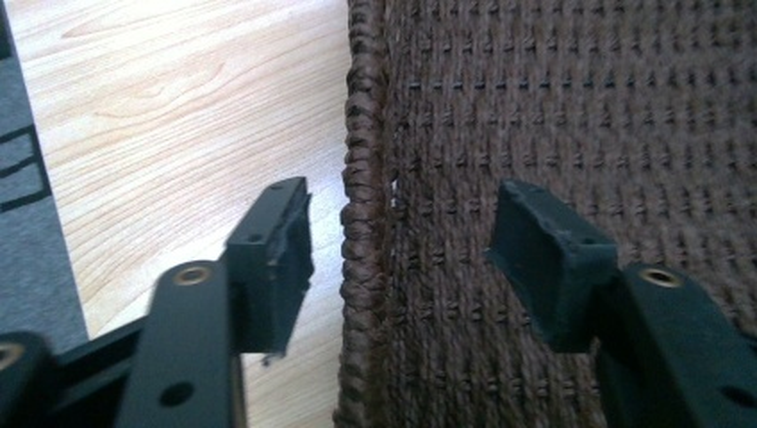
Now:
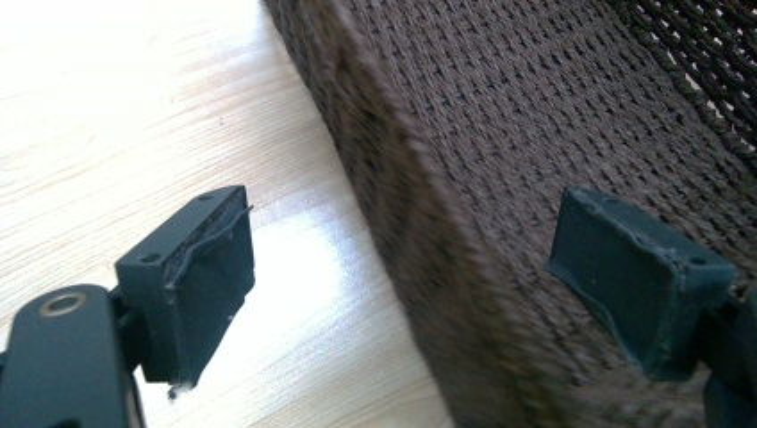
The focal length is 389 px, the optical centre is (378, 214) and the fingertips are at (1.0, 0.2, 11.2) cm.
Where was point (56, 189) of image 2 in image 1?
[189, 119]
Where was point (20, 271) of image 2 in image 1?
[164, 201]
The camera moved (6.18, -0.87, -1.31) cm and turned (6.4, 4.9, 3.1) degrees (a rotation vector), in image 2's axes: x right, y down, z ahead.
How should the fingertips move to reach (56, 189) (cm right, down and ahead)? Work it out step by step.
Same point in image 1: (189, 119)
Lens distortion: small
Without the rotation = (189, 119) rotated by (-6.4, -4.9, -3.1) degrees = (146, 172)
Disparity in x = 146 - 56 = 90 px
Pixels from centre = 146 - 378 = -232 px
Depth = (focal length * move right - pixels from centre * move ahead) / disparity = (389 * 6.18 - (-232) * (-1.31)) / 90 = (2404.02 - 303.92) / 90 = 2100.1 / 90 = 23.3 cm
Right of the camera ~ -19.5 cm
Down from the camera ~ -1.5 cm
From the fingertips = (right, down, depth) - fingertips = (-19.5, -1.5, 23.3) - (1.0, 0.2, 11.2) = (-20.5, -1.7, 12.1) cm
Would the fingertips close on that exact spot? no
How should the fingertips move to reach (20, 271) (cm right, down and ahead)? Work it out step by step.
Same point in image 1: (164, 201)
Lens distortion: small
Without the rotation = (164, 201) rotated by (-6.4, -4.9, -3.1) degrees = (118, 258)
Disparity in x = 118 - 20 = 98 px
Pixels from centre = 118 - 378 = -260 px
Depth = (focal length * move right - pixels from centre * move ahead) / disparity = (389 * 6.18 - (-260) * (-1.31)) / 98 = (2404.02 - 340.6) / 98 = 2063.42 / 98 = 21.1 cm
Right of the camera ~ -19.6 cm
Down from the camera ~ 3.2 cm
From the fingertips = (right, down, depth) - fingertips = (-19.6, 3.2, 21.1) - (1.0, 0.2, 11.2) = (-20.6, 3.0, 9.9) cm
Would the fingertips close on that exact spot? no
